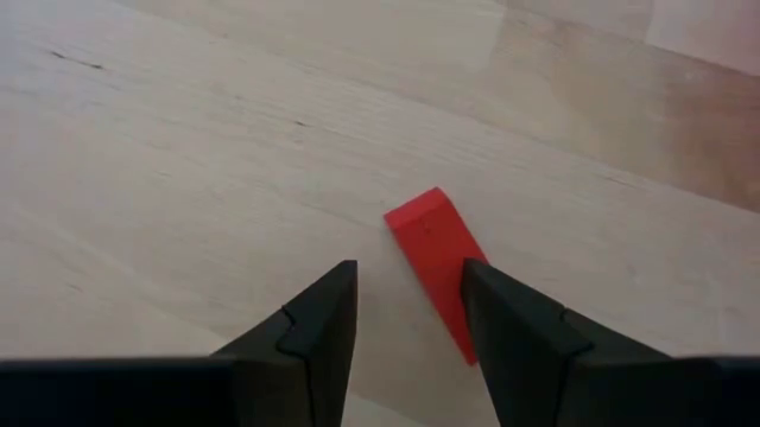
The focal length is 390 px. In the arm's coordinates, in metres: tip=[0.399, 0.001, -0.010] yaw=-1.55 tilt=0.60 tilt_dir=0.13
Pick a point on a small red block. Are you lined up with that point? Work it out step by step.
Small red block: at (439, 269)
Going straight down, the gripper lands at: (415, 277)
Offset right in the picture ≈ 0.007 m
Offset up in the picture ≈ 0.002 m
Picture right, in the arm's axes = (cos(yaw), sin(yaw)) = (cos(-1.55), sin(-1.55)) = (0.021, -1.000)
Picture up, in the arm's axes = (-sin(yaw), cos(yaw)) = (1.000, 0.021)
Move = offset right · picture right + offset up · picture up = 0.007 · (0.021, -1.000) + 0.002 · (1.000, 0.021) = (0.002, -0.007) m
New position = tip + move = (0.399, 0.001) + (0.002, -0.007) = (0.401, -0.006) m
Length of the move = √(0.002² + (-0.007)²) = 0.007 m
Lined up (within 0.02 m)? 0.007 < 0.02, so yes
